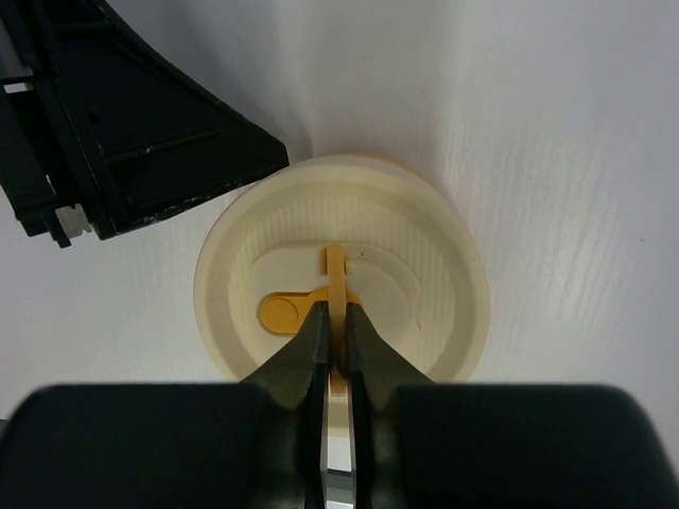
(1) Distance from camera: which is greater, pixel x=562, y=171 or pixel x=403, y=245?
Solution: pixel x=562, y=171
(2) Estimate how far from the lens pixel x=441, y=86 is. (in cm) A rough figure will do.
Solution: 19
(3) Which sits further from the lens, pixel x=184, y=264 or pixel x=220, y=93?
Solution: pixel x=184, y=264
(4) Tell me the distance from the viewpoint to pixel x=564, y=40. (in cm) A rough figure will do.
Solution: 18
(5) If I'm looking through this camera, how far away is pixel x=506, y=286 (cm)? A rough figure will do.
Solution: 22
